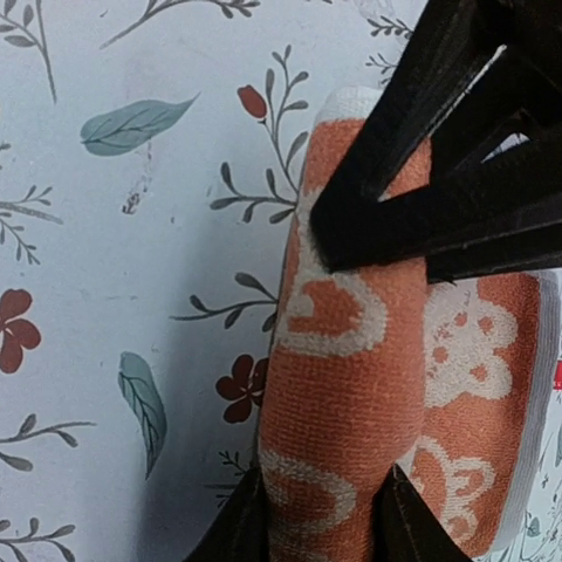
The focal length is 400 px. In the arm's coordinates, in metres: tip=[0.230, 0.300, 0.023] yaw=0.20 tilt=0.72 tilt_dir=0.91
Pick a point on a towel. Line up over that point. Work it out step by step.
Towel: at (411, 374)
Going straight down, the gripper lands at: (322, 482)
Gap right in the image: about 0.008 m
Gap up in the image: about 0.032 m
Image right, in the arm's axes = (cos(yaw), sin(yaw)) = (cos(0.20), sin(0.20)) = (0.980, 0.199)
Image up, in the arm's axes = (-sin(yaw), cos(yaw)) = (-0.199, 0.980)
Move = gap right * image right + gap up * image up = 0.008 * (0.980, 0.199) + 0.032 * (-0.199, 0.980) = (0.001, 0.033) m
New position = tip + move = (0.230, 0.300) + (0.001, 0.033) = (0.231, 0.333) m
Distance to move = sqrt(0.001^2 + 0.033^2) = 0.033 m
Already lined up (within 0.02 m)? 0.033 >= 0.02, so no
